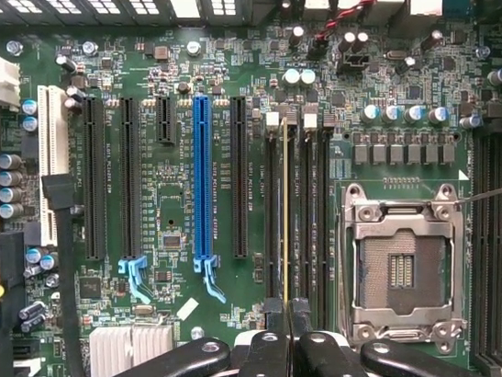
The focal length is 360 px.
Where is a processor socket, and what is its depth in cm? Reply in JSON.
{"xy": [407, 243], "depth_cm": 21.3}
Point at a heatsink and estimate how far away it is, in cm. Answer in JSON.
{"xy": [119, 348], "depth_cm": 20.3}
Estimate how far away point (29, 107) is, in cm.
19.7
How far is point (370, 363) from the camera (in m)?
0.10
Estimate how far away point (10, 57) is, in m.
0.20
